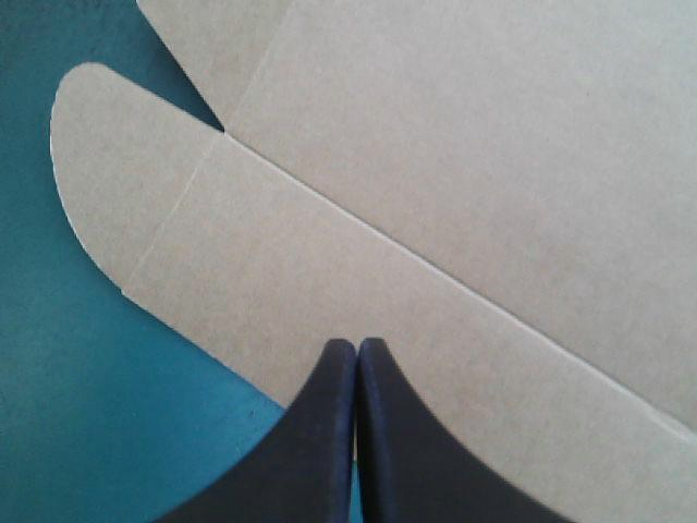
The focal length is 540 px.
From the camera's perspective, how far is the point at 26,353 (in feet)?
0.873

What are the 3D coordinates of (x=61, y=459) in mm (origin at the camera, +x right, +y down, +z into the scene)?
(-134, 105, 255)

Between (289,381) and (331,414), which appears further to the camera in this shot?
(289,381)

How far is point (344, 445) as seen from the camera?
7.9cm

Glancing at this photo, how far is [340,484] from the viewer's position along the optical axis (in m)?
0.068

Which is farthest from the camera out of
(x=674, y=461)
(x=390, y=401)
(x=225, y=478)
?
(x=674, y=461)

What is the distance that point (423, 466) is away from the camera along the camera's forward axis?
72 millimetres

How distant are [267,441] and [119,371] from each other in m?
0.212

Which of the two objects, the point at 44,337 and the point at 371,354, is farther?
the point at 44,337

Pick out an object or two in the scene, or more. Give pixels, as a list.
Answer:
- rounded ear (110, 175)
- wide lid panel (490, 143)

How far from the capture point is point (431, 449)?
77 mm

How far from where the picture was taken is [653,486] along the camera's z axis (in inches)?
9.39

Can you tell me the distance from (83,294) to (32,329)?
2.9 cm

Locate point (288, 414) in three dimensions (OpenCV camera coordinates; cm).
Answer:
(-1.0, 2.9, 8.7)

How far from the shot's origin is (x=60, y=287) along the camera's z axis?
27.2 centimetres

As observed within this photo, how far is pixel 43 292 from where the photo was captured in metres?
0.272

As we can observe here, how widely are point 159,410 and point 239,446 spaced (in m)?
0.042

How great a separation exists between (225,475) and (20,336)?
9.70 inches
